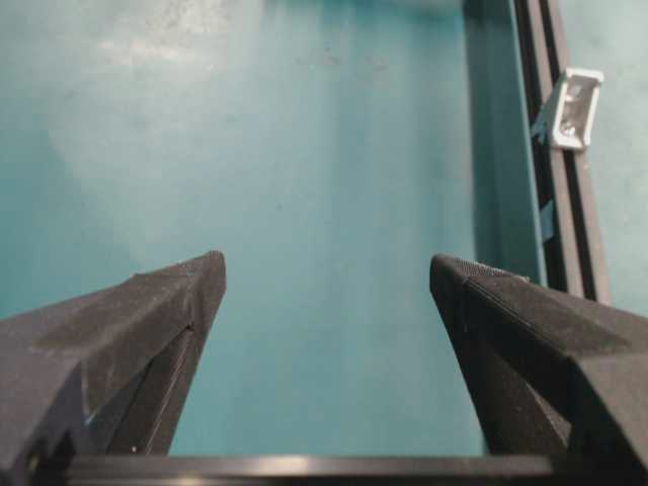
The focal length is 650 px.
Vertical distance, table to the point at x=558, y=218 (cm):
3.6
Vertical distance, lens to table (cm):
26.5
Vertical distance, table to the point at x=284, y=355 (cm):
0.0
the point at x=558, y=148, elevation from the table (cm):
3.7
